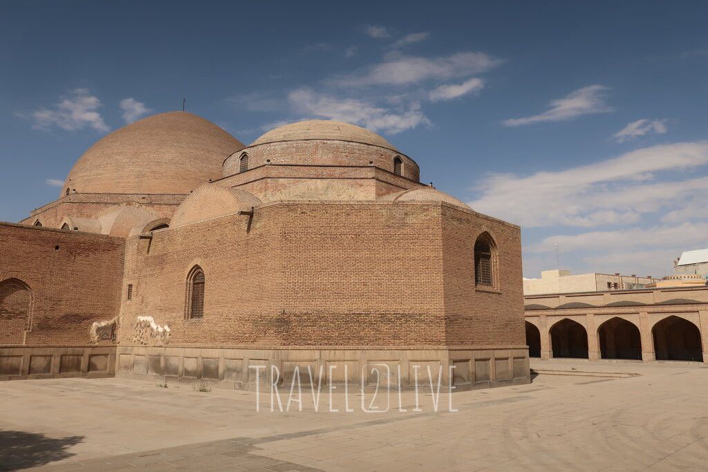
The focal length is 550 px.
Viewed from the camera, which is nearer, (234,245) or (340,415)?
(340,415)

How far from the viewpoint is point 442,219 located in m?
13.0

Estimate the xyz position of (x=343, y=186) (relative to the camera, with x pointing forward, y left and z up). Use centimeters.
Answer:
(1778, 35, 161)

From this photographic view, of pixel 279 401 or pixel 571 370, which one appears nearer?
pixel 279 401

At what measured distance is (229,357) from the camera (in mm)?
13484

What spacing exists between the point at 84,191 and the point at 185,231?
1130 centimetres

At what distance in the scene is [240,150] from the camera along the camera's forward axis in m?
20.2

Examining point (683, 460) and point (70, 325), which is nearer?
point (683, 460)

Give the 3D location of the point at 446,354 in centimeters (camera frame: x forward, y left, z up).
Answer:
(1234, -207, -265)

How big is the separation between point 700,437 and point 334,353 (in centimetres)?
711

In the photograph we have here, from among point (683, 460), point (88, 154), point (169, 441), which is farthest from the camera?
point (88, 154)

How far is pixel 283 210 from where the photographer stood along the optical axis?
1317 centimetres

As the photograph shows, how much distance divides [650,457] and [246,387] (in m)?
9.04

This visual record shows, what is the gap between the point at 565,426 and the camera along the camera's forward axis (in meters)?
8.02

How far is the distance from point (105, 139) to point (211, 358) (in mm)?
17095

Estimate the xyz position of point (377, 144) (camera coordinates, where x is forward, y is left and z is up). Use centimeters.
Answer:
(1973, -85, 327)

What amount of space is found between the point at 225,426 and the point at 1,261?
11929mm

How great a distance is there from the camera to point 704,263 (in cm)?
5566

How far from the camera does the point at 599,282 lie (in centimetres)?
4428

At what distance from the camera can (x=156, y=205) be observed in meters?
23.7

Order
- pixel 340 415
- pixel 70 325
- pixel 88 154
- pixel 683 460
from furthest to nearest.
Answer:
1. pixel 88 154
2. pixel 70 325
3. pixel 340 415
4. pixel 683 460

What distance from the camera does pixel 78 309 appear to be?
692 inches

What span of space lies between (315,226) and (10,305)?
1014 cm
